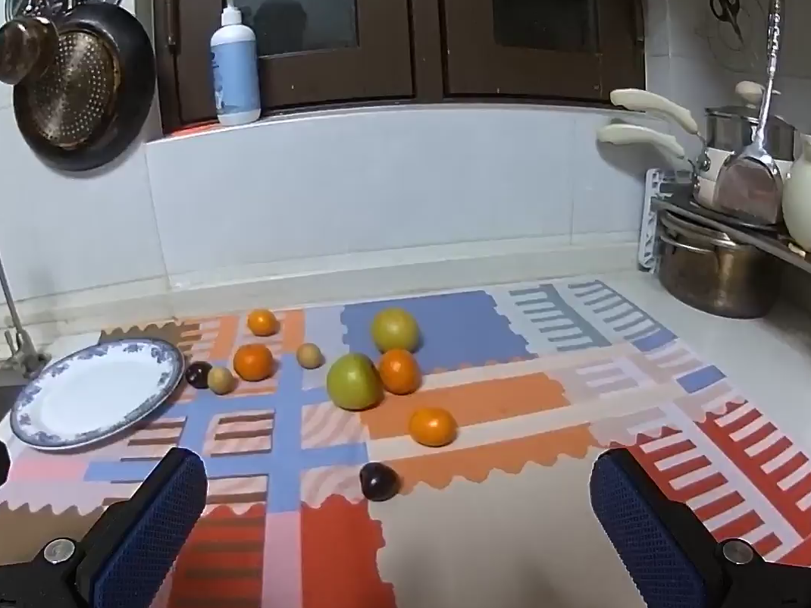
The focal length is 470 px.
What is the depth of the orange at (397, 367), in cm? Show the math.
Real size ≈ 4.1 cm
Edge pixels: (392, 349), (406, 393)
Size in the image = √((406 − 392)² + (393 − 349)²) = 46 px
Depth = focal length × real size ÷ size in the image = 470 × 4.1 ÷ 46 = 41.9 cm
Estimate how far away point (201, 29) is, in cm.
51.6
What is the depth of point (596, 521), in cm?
26.9
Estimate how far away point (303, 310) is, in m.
0.60
